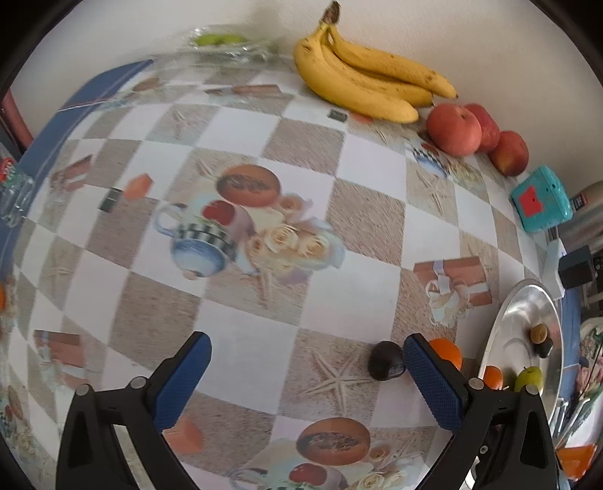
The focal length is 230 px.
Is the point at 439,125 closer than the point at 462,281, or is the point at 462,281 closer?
the point at 462,281

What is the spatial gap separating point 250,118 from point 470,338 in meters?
0.293

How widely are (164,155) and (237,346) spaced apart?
0.180 m

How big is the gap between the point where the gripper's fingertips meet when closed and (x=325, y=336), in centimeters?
2.4

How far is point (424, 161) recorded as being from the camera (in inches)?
8.29

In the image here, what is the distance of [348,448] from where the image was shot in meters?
0.123

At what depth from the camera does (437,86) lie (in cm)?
19.7

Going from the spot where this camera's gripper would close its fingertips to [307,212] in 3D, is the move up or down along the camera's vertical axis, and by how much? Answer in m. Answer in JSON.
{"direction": "up", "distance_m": 0.074}

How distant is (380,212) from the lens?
18.0cm

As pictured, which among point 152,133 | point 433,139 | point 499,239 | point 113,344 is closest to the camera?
point 113,344

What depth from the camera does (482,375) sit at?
119mm

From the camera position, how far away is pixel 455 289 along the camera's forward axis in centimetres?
17.2

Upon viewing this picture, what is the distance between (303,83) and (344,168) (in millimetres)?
162

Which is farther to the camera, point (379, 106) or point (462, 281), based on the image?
point (379, 106)

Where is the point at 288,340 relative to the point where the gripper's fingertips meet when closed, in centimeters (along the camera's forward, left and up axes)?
(1.2, 1.1, -1.3)

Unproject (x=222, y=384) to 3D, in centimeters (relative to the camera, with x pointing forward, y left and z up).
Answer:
(12.7, 5.3, -7.6)

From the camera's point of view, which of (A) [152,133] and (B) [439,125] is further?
(B) [439,125]

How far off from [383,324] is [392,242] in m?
0.064

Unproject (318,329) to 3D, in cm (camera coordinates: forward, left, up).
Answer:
(14.7, -0.8, -4.2)

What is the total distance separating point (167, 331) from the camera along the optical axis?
13.1 centimetres

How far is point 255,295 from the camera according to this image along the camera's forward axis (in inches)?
5.84

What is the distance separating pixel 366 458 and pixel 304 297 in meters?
0.131

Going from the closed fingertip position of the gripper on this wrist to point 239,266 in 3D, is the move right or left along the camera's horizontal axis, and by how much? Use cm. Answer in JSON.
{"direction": "left", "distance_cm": 4.5}

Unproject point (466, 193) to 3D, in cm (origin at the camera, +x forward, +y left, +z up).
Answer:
(21.0, -18.5, 8.3)

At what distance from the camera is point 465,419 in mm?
47

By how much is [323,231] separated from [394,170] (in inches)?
4.01

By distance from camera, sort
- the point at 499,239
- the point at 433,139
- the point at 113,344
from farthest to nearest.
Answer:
the point at 433,139 > the point at 499,239 > the point at 113,344
